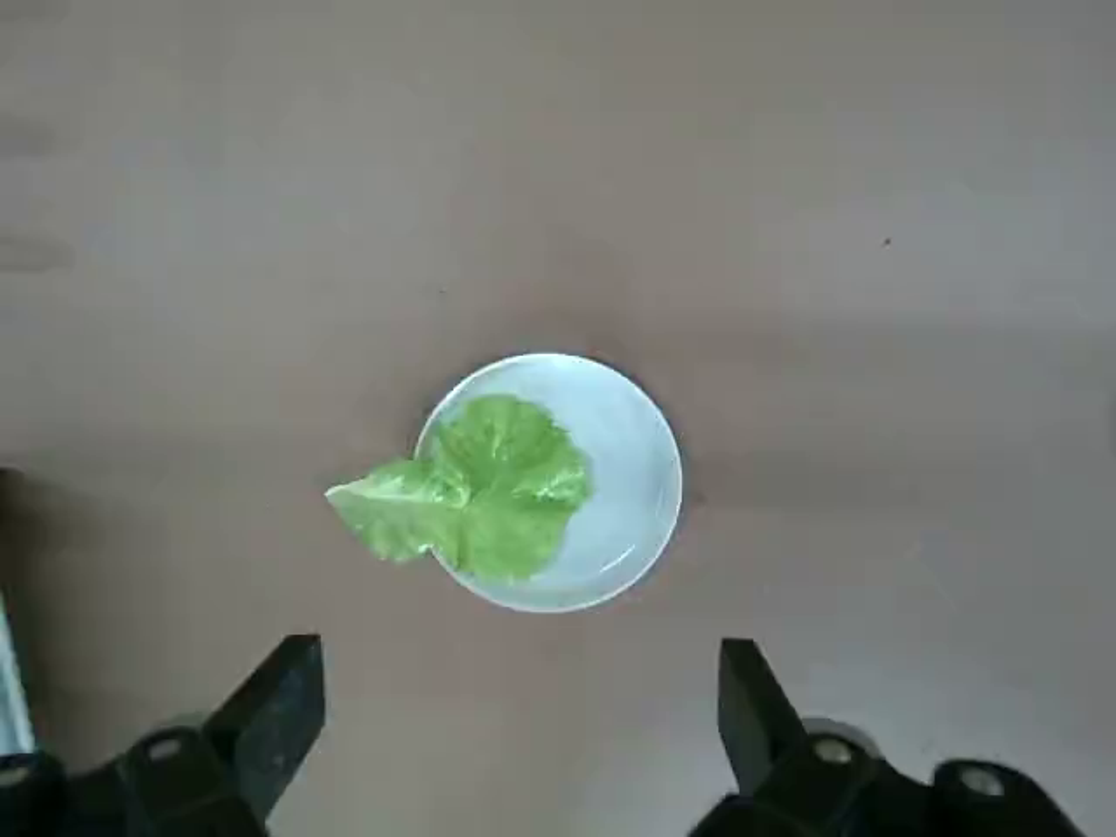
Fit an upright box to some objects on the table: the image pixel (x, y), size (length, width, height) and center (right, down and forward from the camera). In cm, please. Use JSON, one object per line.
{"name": "white plate", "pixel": [630, 515], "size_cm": [18.2, 17.1, 1.5], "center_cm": [-0.2, 4.6, 47.5]}

